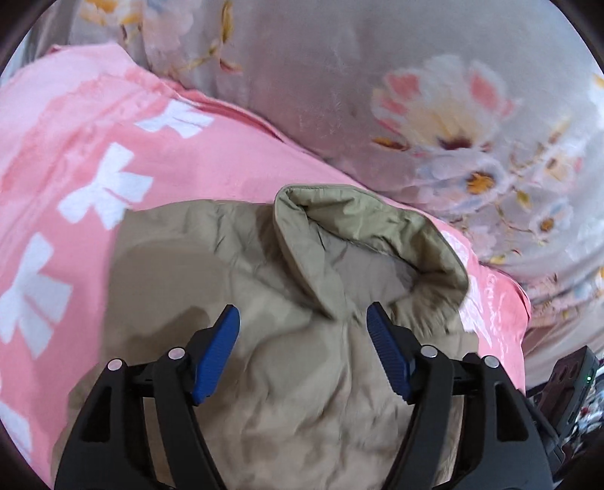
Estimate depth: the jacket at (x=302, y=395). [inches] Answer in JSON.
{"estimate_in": 6.0}

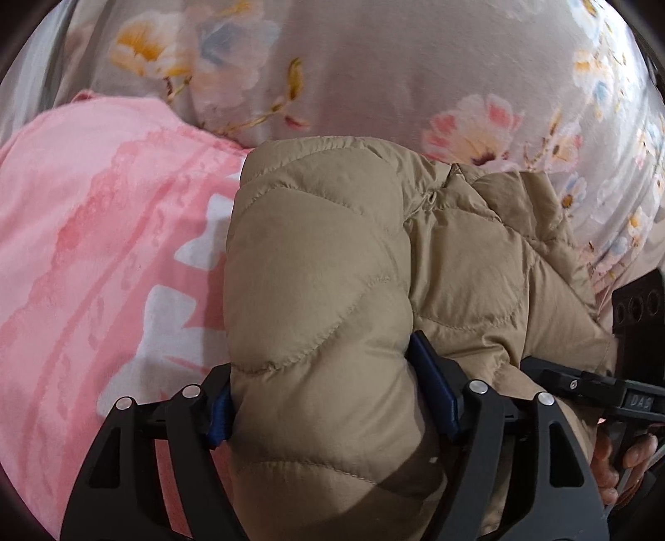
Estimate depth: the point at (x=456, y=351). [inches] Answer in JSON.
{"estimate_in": 4.9}

